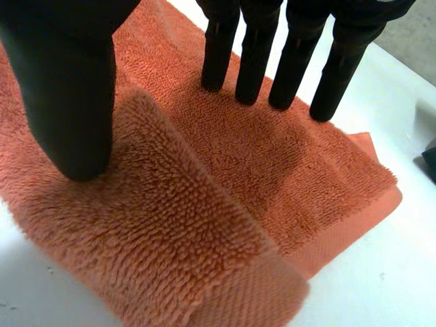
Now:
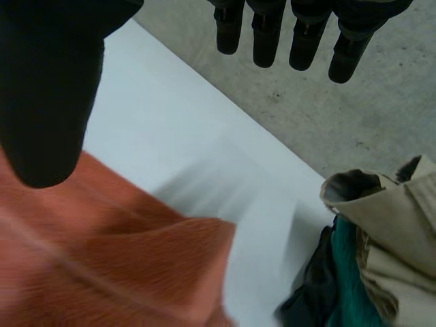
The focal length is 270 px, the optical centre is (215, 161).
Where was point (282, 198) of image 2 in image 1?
[402, 93]
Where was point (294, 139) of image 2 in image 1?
[407, 50]
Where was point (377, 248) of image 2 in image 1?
out of view
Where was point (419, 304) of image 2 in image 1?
out of view
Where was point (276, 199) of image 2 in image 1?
[397, 92]
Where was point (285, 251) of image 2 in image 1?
[414, 126]
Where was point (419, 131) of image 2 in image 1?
out of view
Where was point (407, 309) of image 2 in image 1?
out of view
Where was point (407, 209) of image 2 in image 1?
out of view
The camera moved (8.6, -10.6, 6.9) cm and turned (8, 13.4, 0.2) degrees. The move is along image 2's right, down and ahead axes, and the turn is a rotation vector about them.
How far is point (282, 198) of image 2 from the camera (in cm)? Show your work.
In image 1: (402, 93)
Lens distortion: small
With the camera's turn undone = (402, 93) rotated by (-8, -13.4, -0.2) degrees = (317, 137)
Disparity in y = 137 − 198 = -61 px
Pixels from centre = 137 − 161 = -24 px
Depth = (focal length × move down − pixels from centre × move ahead) ÷ disparity = (270 × (-10.6) − (-24) × 6.9) ÷ (-61) = (-2862 − (-165.6)) ÷ (-61) = -2696.4 ÷ (-61) = 44.2 cm
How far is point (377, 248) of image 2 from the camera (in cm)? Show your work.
In image 1: out of view, so can't triangulate
Depth by eye ≈ 22.0 cm
